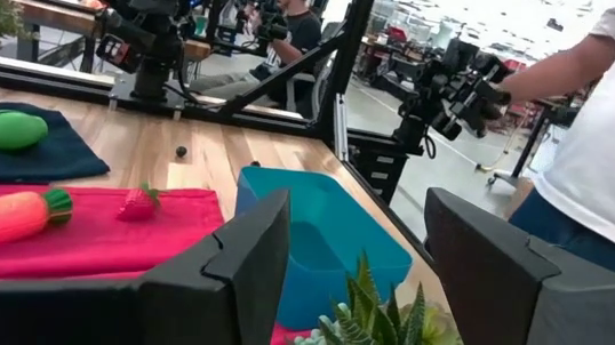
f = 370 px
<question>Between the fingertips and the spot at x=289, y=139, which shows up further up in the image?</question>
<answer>the spot at x=289, y=139</answer>
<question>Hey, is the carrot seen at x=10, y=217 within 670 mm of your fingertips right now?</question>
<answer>yes</answer>
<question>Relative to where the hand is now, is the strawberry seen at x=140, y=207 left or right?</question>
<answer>left</answer>
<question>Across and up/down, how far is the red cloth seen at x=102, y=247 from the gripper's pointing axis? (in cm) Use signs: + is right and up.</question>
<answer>[-21.8, -14.7]</answer>
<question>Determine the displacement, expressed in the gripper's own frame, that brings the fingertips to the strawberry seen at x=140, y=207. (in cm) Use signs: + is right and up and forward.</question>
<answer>[-21.2, -14.0, 24.3]</answer>
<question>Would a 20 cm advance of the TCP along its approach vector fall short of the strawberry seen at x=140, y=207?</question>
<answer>yes</answer>
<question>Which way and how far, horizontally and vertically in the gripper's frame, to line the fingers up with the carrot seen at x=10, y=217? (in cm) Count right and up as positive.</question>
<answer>[-27.5, -10.6]</answer>
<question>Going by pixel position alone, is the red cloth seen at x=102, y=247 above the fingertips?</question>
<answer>no</answer>
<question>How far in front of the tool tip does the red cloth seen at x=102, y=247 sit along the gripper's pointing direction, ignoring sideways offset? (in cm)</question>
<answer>18.3</answer>
